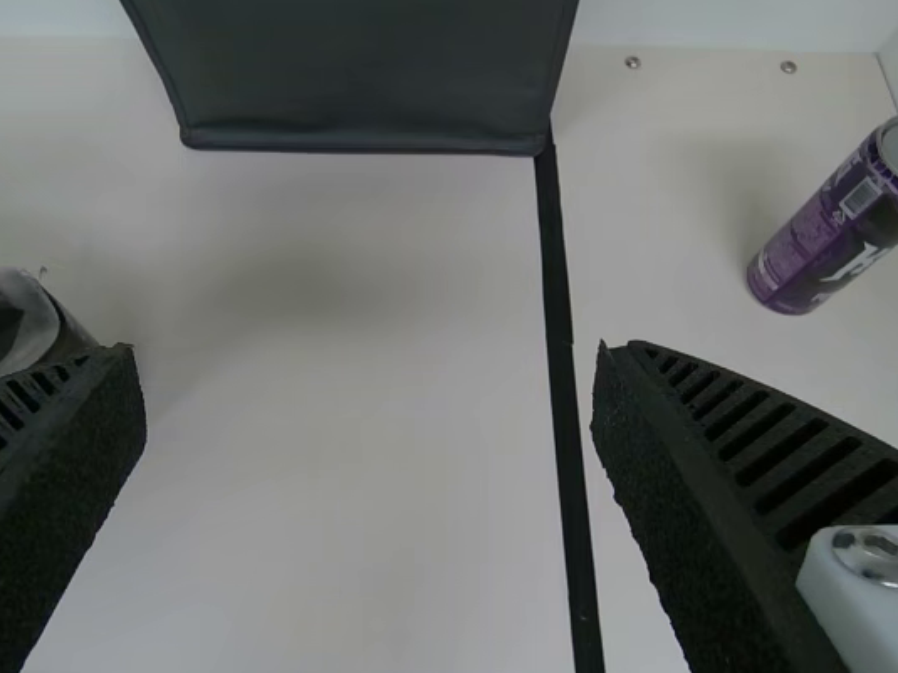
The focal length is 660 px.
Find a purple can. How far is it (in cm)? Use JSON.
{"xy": [893, 185], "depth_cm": 35.3}
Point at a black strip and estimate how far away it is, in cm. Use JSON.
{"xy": [554, 254], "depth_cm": 50.2}
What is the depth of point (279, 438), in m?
0.438
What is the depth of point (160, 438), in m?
0.436
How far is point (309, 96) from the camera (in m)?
0.493
